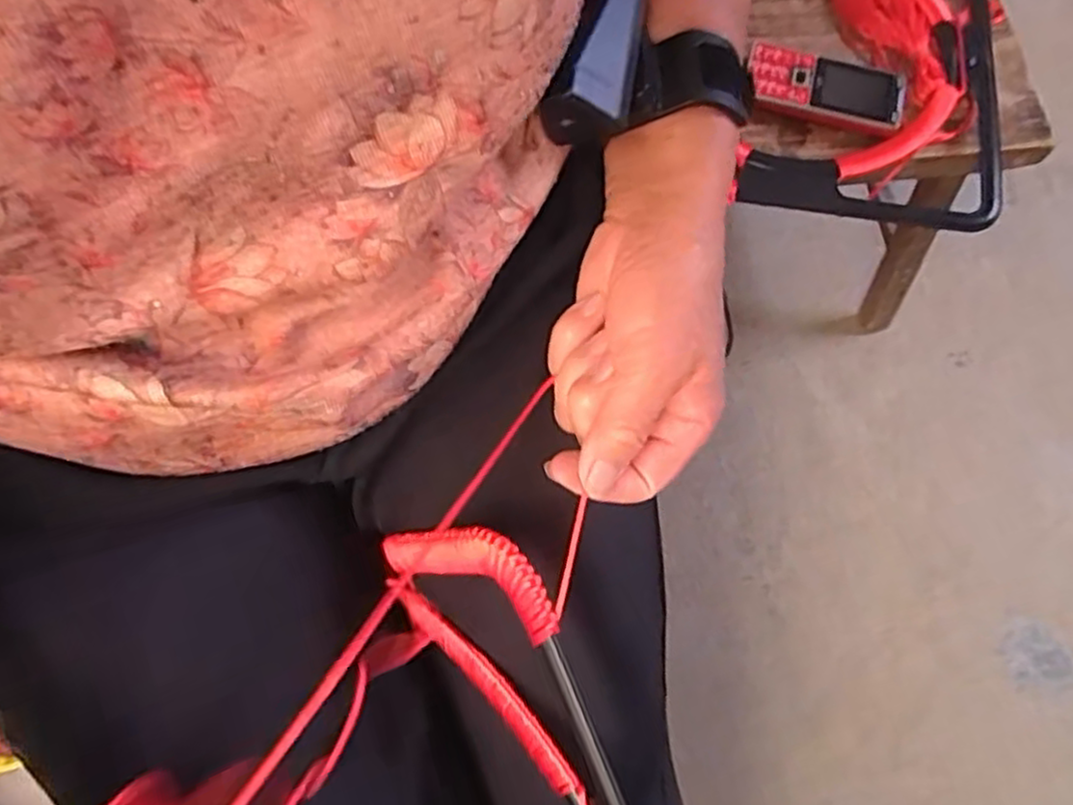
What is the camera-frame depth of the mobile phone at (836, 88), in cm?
59.5
